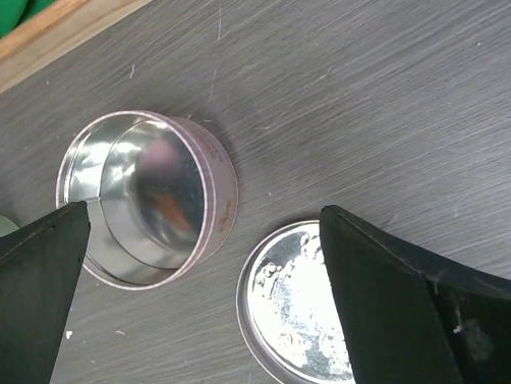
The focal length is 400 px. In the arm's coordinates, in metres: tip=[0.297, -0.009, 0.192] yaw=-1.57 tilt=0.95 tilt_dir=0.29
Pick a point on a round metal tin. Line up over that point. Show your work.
Round metal tin: pixel (289, 323)
Spot straight below the gripper: (292, 190)
Error right in the image: about -0.003 m
Error up in the image: about -0.106 m
Image right, in the arm's axes = (cos(yaw), sin(yaw)) = (cos(-1.57), sin(-1.57)) = (0.001, -1.000)
Image up, in the arm's axes = (-sin(yaw), cos(yaw)) = (1.000, 0.001)
Move = error right * image right + error up * image up = -0.003 * (0.001, -1.000) + (-0.106) * (1.000, 0.001) = (-0.106, 0.003) m
Target = tip + move = (0.297, -0.009) + (-0.106, 0.003) = (0.191, -0.006) m
Length of the move = sqrt((-0.106)^2 + 0.003^2) = 0.106 m
Already lined up (within 0.02 m)? 0.106 >= 0.02, so no
